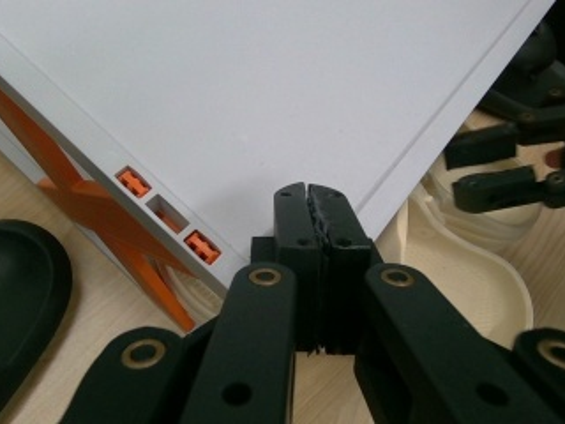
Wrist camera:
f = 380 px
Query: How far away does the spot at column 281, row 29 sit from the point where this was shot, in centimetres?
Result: 14.3 centimetres
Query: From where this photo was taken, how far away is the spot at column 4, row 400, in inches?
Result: 7.9 inches
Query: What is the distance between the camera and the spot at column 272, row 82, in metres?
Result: 0.133 metres
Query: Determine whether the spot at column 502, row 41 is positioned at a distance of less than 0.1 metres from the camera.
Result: no
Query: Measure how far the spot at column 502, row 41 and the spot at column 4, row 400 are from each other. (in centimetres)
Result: 30.7 centimetres
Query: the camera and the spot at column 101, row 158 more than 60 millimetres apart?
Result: yes
